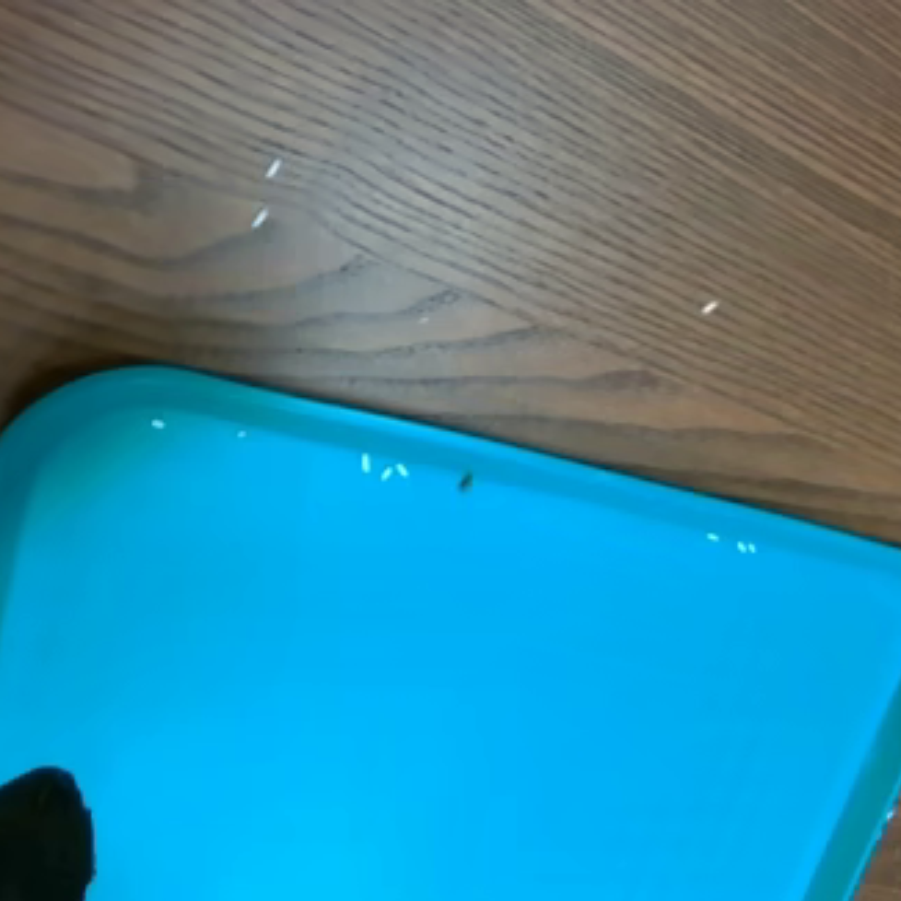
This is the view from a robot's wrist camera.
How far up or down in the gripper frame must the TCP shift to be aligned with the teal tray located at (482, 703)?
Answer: Down by 14.8 cm.
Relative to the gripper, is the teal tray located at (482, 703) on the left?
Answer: Yep.
